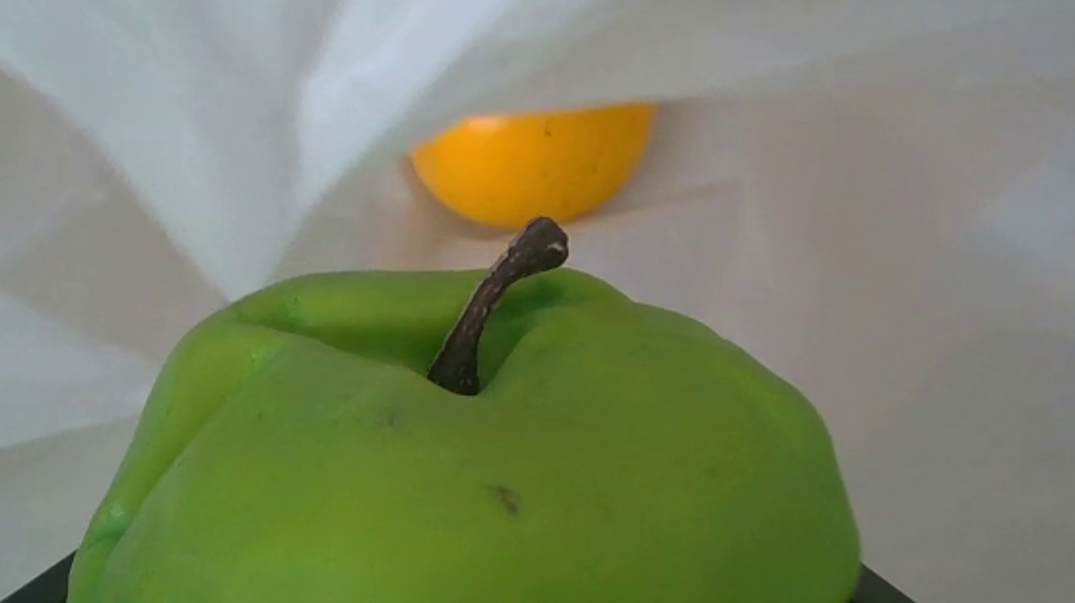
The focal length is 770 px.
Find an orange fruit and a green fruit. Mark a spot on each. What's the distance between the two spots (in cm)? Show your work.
Orange fruit: pixel (503, 171), depth ~ 23.2 cm
Green fruit: pixel (598, 549), depth ~ 5.9 cm
Gap in the image plane ~ 5.3 cm
Depth gap = 23.2 - 5.9 = 17.3 cm
Distance = sqrt(gap in the image plane**2 + depth gap**2) = sqrt(5.3**2 + 17.3**2) = 18.1 cm
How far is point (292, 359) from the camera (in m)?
0.075
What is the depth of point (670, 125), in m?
0.277
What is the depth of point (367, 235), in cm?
28.5
